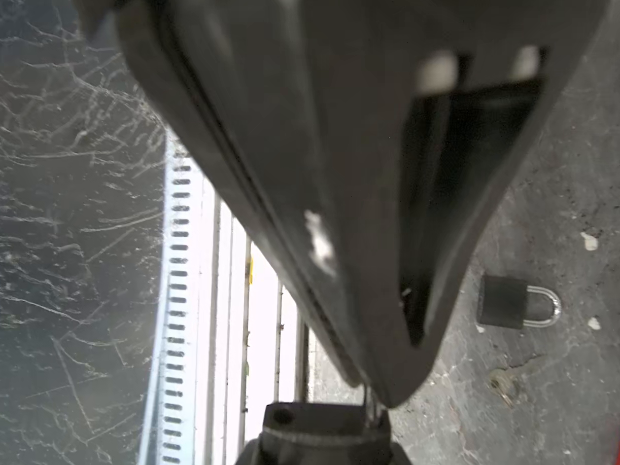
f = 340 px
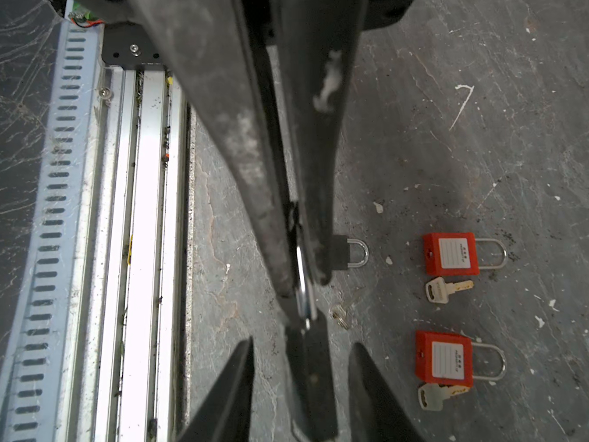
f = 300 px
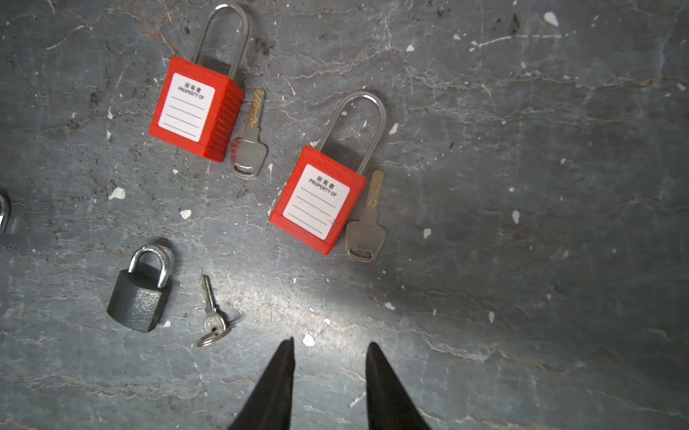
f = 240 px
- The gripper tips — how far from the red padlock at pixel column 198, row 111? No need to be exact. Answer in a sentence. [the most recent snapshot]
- I estimate 136 mm.
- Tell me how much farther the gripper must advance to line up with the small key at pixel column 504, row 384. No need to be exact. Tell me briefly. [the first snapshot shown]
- 117 mm more.
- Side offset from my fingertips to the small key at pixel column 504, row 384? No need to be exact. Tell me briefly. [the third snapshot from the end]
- Just about 130 mm right.
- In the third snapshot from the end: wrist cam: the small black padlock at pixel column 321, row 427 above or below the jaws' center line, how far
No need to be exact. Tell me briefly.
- Around 15 mm up, I think.
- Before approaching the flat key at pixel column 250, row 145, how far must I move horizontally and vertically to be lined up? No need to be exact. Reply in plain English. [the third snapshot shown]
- Needs 48 mm left and 55 mm up to point at the flat key at pixel column 250, row 145.
